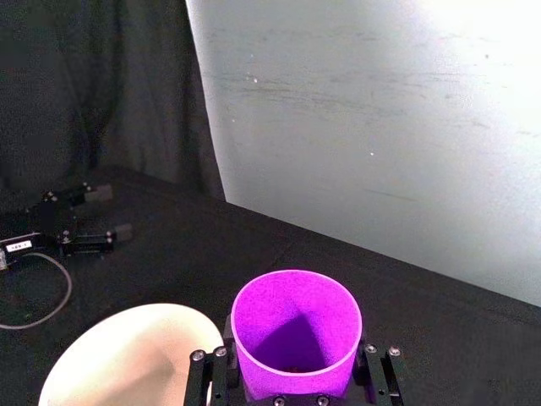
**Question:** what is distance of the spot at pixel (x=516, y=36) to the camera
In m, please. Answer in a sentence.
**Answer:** In camera coordinates, the spot at pixel (x=516, y=36) has a depth of 0.528 metres.

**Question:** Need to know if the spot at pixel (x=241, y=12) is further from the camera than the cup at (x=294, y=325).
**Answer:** Yes.

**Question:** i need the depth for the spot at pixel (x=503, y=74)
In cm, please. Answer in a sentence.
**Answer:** The spot at pixel (x=503, y=74) lies at roughly 55.7 centimetres from the camera.

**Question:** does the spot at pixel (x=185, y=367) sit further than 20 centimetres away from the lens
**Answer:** Yes.

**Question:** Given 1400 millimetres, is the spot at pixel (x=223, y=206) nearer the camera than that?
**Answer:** Yes.

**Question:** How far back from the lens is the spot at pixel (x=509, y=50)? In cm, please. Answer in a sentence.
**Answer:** The camera sees the spot at pixel (x=509, y=50) at a depth of 54.0 centimetres.

